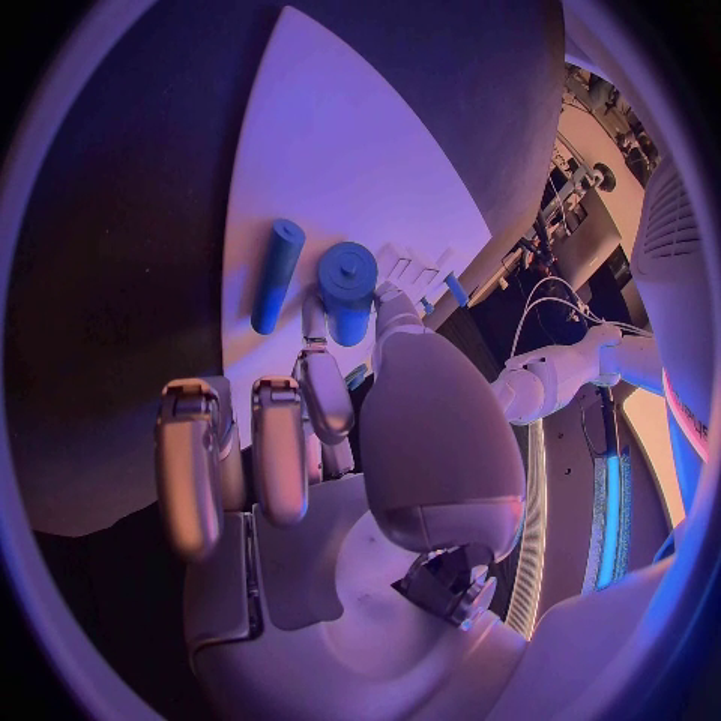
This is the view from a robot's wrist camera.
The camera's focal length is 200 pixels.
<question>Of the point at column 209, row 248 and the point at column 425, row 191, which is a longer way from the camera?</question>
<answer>point at column 425, row 191</answer>
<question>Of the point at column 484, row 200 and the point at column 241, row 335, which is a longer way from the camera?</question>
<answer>point at column 484, row 200</answer>
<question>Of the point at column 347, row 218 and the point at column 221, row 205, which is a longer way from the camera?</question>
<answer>point at column 347, row 218</answer>
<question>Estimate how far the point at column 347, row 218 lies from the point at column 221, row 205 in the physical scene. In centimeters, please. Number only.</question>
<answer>6.6</answer>
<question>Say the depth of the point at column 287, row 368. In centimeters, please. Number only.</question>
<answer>19.6</answer>
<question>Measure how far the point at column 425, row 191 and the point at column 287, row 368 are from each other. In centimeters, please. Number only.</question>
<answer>17.4</answer>
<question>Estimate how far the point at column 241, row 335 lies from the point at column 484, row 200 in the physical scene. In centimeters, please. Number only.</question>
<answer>26.6</answer>
